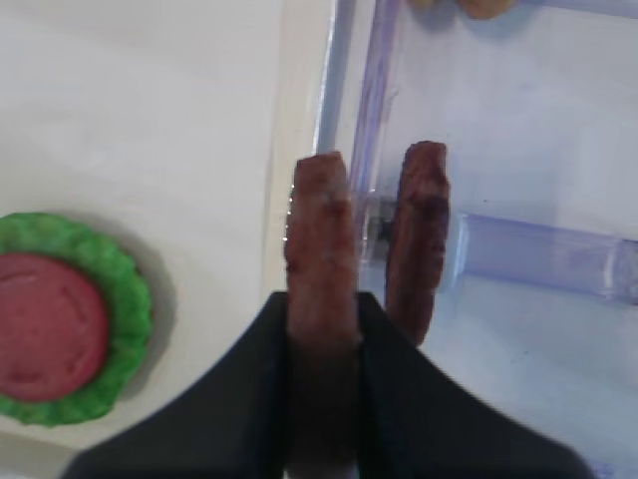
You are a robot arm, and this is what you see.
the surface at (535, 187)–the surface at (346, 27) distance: 13.1 cm
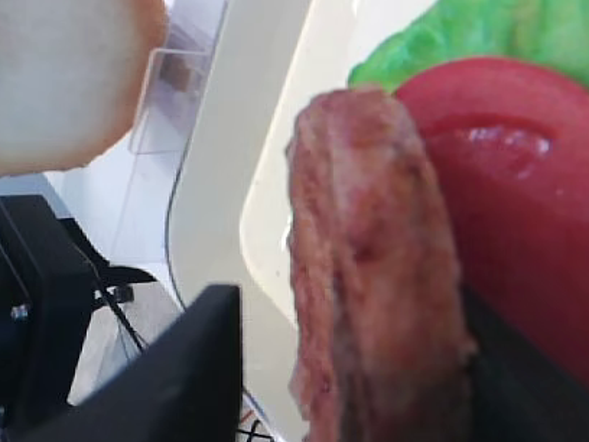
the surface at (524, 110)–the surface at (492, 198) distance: 1.8 cm
